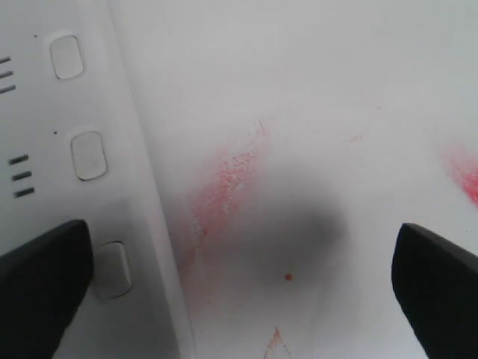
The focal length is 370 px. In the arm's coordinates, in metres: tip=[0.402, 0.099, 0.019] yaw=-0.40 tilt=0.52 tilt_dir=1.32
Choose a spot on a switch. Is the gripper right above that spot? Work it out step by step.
Switch: at (67, 61)
Going straight down, the gripper lands at: (246, 258)
Offset right in the image: about -0.068 m
Offset up in the image: about 0.073 m
Image right, in the arm's axes = (cos(yaw), sin(yaw)) = (cos(-0.40), sin(-0.40)) = (0.921, -0.389)
Image up, in the arm's axes = (-sin(yaw), cos(yaw)) = (0.389, 0.921)
Move = offset right * image right + offset up * image up = -0.068 * (0.921, -0.389) + 0.073 * (0.389, 0.921) = (-0.034, 0.094) m
Goal = tip + move = (0.402, 0.099) + (-0.034, 0.094) = (0.368, 0.193) m
Distance to move = sqrt((-0.034)^2 + 0.094^2) = 0.100 m
Lined up (within 0.02 m)? 0.100 >= 0.02, so no
